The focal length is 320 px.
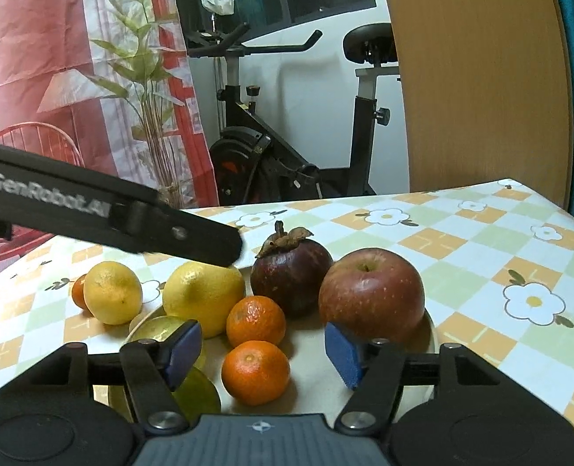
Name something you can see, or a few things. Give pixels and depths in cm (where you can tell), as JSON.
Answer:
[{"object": "lemon", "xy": [202, 292], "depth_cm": 20.5}, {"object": "small tangerine", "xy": [78, 292]}, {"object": "white plate", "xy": [431, 336], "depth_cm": 16.1}, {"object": "plant", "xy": [145, 88], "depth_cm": 100.8}, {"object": "red apple", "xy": [370, 300], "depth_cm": 15.6}, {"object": "checked tablecloth", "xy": [505, 263], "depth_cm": 25.2}]

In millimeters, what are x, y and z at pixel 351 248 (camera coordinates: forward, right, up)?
(331, 65, -16)

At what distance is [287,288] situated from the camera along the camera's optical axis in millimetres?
209

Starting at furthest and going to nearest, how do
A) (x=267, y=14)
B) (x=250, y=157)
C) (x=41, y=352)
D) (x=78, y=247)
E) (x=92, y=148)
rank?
(x=267, y=14) > (x=250, y=157) > (x=92, y=148) > (x=78, y=247) > (x=41, y=352)

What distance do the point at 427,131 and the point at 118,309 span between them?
0.543 metres

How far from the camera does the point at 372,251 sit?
188mm

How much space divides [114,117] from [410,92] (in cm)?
91.4

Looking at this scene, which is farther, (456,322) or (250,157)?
(250,157)

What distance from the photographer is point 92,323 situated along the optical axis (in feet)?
0.865

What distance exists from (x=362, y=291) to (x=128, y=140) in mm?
1078

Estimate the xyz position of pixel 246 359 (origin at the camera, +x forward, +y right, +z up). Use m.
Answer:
(0.160, -0.020, -0.065)

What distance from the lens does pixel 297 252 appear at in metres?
0.217

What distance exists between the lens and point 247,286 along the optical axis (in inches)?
10.32

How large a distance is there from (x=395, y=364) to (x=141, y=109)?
3.852 feet

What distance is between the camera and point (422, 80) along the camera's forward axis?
49.1cm

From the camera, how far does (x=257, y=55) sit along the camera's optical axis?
138.6 centimetres

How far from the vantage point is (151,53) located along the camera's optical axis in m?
0.992

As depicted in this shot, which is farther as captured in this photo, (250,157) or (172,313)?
(250,157)
